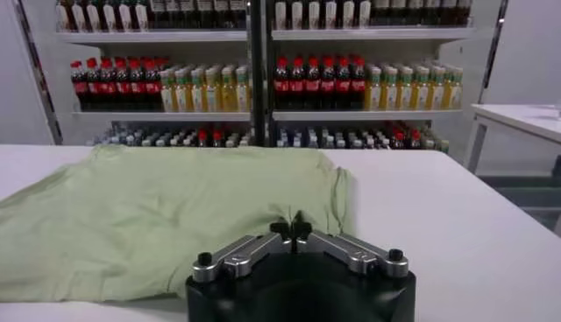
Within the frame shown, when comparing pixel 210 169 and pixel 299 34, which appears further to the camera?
pixel 299 34

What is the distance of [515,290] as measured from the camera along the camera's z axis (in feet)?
0.95

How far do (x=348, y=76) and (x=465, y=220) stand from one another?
1.04 meters

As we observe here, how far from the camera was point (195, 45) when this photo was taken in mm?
1579

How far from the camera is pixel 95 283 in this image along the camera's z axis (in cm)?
29.9

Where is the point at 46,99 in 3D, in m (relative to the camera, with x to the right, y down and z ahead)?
(-1.073, -0.295, 1.304)

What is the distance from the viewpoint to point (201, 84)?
1366 millimetres

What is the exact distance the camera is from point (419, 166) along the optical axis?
0.58 m

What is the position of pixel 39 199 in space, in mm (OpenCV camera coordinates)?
(-410, 58, 484)

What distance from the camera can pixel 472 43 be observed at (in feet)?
4.12

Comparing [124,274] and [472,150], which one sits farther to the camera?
[472,150]

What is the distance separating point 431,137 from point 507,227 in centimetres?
113.4

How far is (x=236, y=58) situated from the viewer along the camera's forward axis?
159.3 cm

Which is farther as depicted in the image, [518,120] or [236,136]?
[236,136]

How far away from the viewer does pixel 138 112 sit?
1.38m

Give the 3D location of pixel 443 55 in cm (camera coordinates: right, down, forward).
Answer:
(84.9, -57.7, 152.9)

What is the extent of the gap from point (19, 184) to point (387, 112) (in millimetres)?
1276

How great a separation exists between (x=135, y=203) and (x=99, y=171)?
0.18 meters

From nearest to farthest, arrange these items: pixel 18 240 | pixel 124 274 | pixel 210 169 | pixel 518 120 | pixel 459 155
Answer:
pixel 124 274 → pixel 18 240 → pixel 210 169 → pixel 518 120 → pixel 459 155

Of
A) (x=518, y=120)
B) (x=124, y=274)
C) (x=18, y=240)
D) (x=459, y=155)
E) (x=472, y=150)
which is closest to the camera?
(x=124, y=274)

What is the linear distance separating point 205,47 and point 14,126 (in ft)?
5.28

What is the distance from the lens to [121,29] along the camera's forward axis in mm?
1324

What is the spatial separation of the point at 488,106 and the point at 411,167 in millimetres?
841
